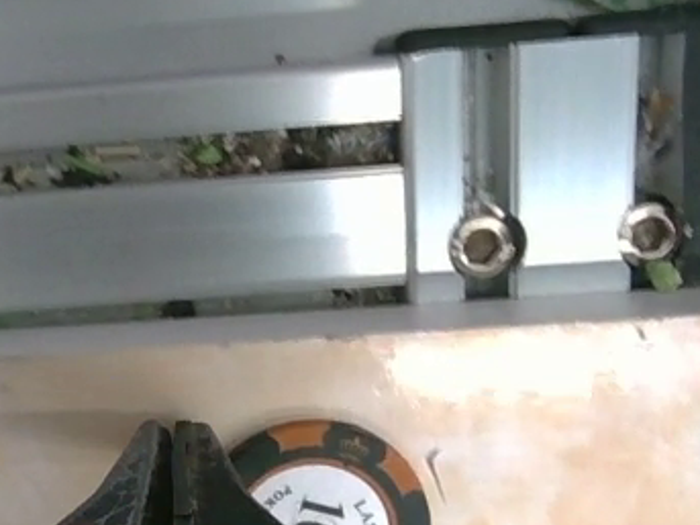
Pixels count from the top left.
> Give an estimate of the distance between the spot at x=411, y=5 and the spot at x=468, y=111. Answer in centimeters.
3.7cm
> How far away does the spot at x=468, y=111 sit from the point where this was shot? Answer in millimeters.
162mm
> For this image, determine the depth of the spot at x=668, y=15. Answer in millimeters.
163mm
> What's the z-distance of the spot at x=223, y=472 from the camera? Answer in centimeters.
11.3cm
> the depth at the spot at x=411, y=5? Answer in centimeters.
18.7cm
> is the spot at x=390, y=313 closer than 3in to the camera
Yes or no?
No
